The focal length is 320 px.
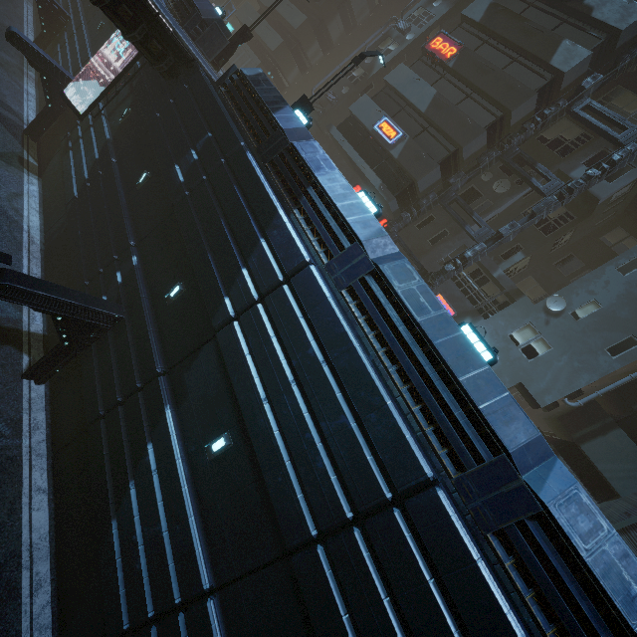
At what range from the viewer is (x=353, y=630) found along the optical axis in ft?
19.9

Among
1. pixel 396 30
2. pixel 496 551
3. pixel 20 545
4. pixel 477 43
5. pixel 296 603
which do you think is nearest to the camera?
pixel 496 551

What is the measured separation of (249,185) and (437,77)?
59.9ft

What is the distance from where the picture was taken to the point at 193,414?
934 centimetres

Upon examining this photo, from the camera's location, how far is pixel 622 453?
15.3 meters

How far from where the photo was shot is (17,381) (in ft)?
39.7

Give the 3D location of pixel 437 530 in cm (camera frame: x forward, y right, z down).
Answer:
(587, 219, 392)

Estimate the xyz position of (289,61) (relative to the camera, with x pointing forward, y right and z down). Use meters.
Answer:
(33.75, -3.11, -27.26)

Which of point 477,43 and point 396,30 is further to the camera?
point 396,30

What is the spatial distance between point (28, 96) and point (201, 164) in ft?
72.3

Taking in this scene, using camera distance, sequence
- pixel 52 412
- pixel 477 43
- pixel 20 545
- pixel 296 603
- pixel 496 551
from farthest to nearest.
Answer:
1. pixel 477 43
2. pixel 52 412
3. pixel 20 545
4. pixel 296 603
5. pixel 496 551

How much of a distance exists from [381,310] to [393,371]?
1.63 m

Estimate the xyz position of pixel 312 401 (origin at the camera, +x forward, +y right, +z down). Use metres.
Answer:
(7.62, -0.15, 1.99)

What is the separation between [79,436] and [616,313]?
78.9 ft

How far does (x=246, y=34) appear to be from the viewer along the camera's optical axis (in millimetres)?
19094

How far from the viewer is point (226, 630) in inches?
288

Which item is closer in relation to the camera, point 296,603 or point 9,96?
point 296,603

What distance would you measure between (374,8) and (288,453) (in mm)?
44735

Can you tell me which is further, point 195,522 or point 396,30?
point 396,30

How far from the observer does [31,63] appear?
18094mm

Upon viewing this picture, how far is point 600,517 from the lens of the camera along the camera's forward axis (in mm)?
5738

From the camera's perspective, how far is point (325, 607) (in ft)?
20.7

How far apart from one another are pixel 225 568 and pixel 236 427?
3.21 metres
